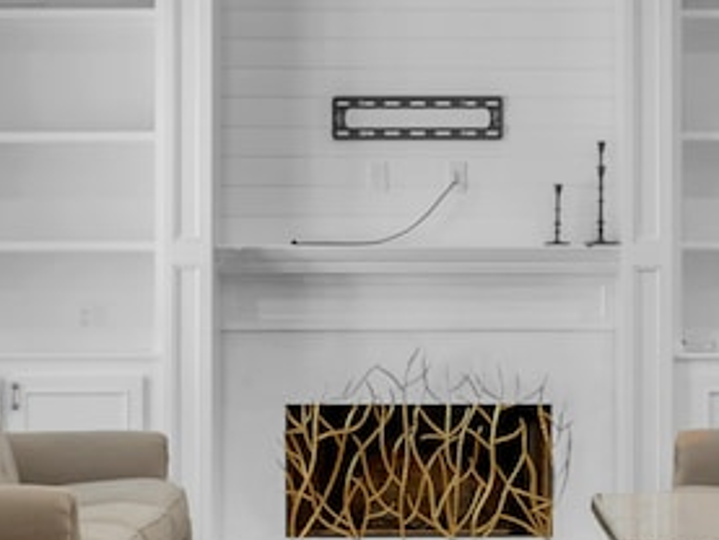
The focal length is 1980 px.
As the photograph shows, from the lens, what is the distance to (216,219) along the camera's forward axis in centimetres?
764

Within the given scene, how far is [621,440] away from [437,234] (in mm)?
1077

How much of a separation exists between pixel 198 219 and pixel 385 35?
1.06 meters

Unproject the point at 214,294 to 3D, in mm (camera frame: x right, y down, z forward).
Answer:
(-550, 93, 7539)

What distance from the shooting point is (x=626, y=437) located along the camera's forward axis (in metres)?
7.49

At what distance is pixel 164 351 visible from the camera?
7496 millimetres

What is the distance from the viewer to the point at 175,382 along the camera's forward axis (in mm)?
7512

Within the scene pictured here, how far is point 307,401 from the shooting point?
305 inches

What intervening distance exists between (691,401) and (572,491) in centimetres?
61

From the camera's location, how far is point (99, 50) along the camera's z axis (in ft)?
25.9

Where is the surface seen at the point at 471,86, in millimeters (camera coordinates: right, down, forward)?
(440, -722, 7778)

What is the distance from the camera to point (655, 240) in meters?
7.43

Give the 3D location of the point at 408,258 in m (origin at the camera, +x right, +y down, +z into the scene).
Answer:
(0.19, -0.04, 7.57)

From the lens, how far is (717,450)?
6.49 metres

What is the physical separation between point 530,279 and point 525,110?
669 millimetres

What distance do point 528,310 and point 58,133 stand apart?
76.4 inches

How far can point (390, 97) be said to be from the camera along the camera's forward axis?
25.5ft

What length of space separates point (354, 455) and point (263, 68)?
1557 millimetres
